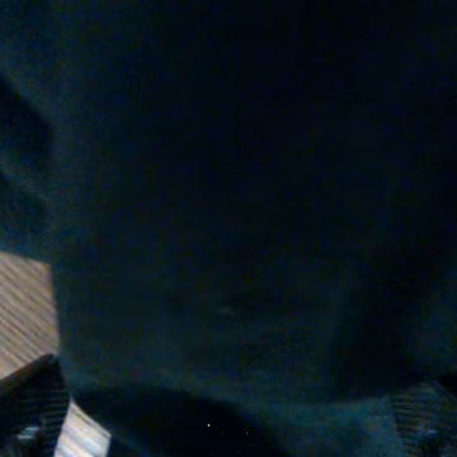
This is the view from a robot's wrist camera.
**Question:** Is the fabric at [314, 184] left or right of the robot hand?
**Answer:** right

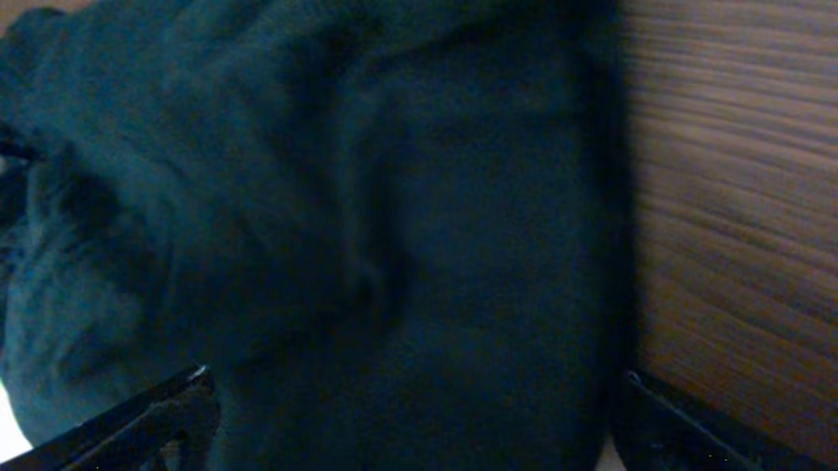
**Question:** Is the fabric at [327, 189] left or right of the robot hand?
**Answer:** left

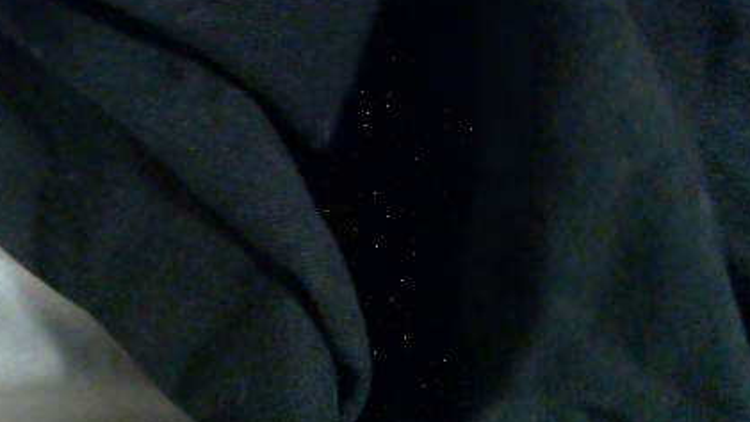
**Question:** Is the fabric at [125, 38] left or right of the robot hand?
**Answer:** left

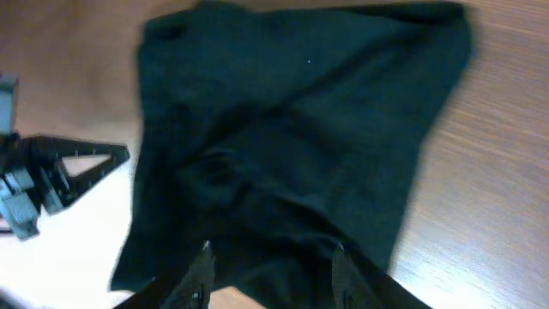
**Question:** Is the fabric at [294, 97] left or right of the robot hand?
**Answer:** right

